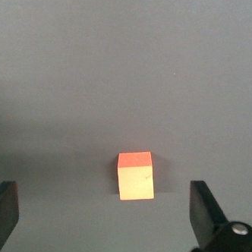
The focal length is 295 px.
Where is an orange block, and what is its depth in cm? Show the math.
Location: (134, 176)
Endpoints: (134, 152), (136, 200)
Span in the image = √((136 - 134)² + (200 - 152)²) = 48 px
Physical span ≈ 8.3 cm
Distance from the camera = focal length × physical span / span in the image = 295 × 8.3 / 48 = 51.0 cm
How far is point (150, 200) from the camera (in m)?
0.579
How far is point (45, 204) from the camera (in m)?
0.591
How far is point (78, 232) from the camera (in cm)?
60.0
